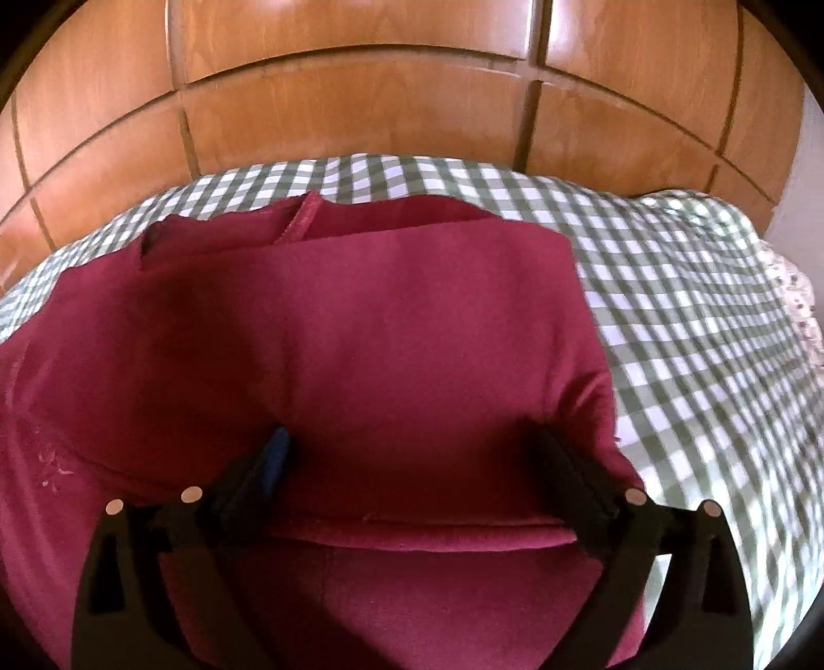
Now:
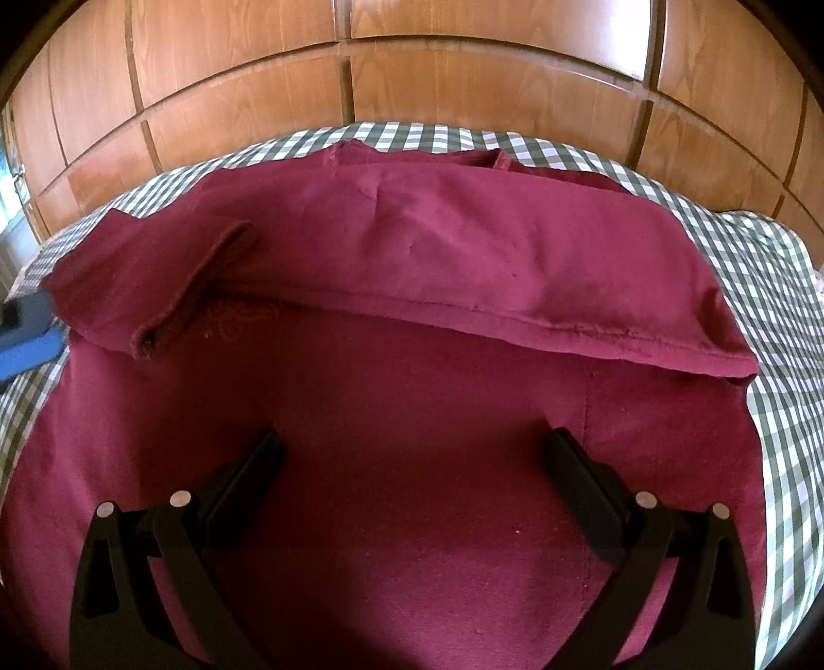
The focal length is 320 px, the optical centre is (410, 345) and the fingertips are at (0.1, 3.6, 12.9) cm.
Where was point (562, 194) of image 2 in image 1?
[347, 258]
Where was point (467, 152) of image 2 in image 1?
[286, 201]
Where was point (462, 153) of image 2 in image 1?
[279, 204]
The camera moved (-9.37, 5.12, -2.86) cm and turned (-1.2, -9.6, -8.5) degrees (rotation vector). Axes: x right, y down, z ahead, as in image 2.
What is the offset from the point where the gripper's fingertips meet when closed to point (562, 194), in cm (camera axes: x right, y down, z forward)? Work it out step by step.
Same point in image 1: (347, 258)
Lens distortion: too large to triangulate
Estimated depth ~ 16.4 cm
Right of the camera ~ 9.4 cm
Down from the camera ~ -9.3 cm
From the fingertips = (right, down, depth) - fingertips = (9.4, -9.3, 16.4) - (0.1, 3.6, 12.9) = (9.3, -12.9, 3.5) cm
Between the fingers? no
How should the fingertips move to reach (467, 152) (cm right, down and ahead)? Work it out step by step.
Same point in image 1: (286, 201)
Lens distortion: too large to triangulate
Estimated depth ~ 24.2 cm
Right of the camera ~ 5.1 cm
Down from the camera ~ -17.1 cm
From the fingertips = (right, down, depth) - fingertips = (5.1, -17.1, 24.2) - (0.1, 3.6, 12.9) = (5.0, -20.7, 11.3) cm
Between the fingers? no
